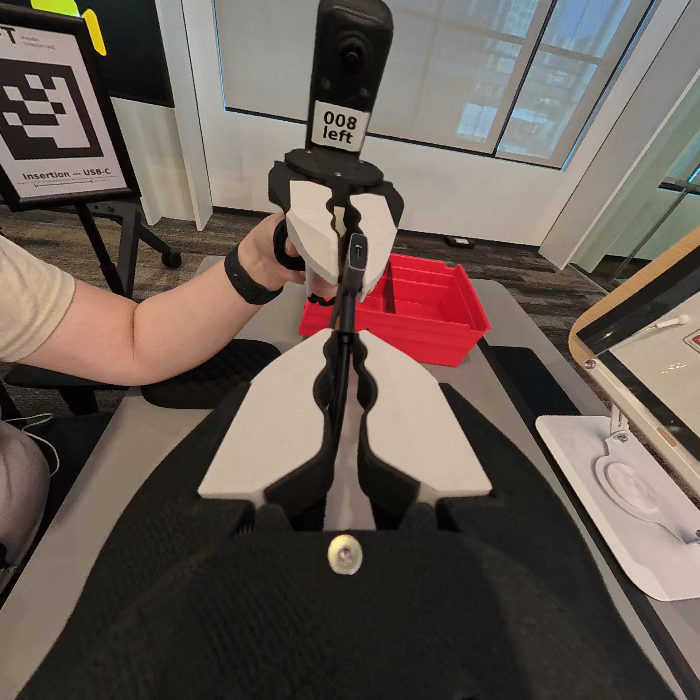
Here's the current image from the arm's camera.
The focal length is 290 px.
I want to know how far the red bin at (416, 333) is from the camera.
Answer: 46.5 centimetres
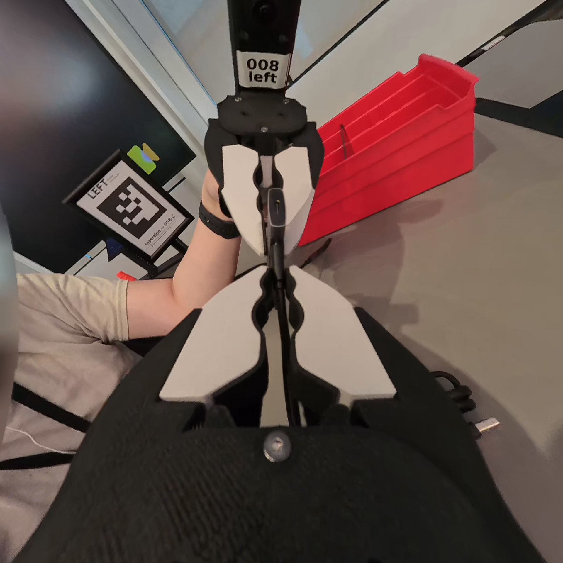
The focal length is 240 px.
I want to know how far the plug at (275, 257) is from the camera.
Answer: 13.2 centimetres
